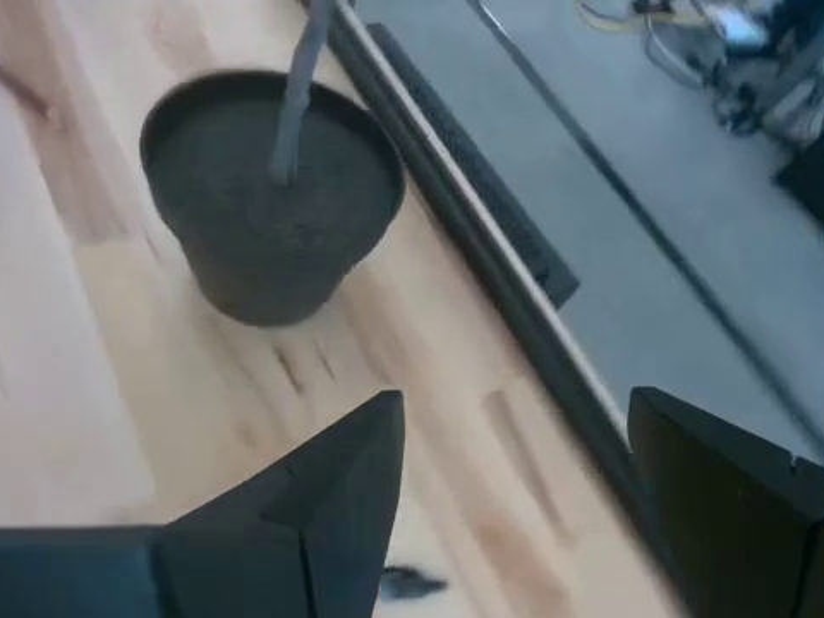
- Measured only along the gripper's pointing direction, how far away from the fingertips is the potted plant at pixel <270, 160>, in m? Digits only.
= 0.195
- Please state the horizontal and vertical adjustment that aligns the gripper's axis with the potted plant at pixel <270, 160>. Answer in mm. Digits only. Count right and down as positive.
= -110, -28
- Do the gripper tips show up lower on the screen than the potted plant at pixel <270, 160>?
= yes
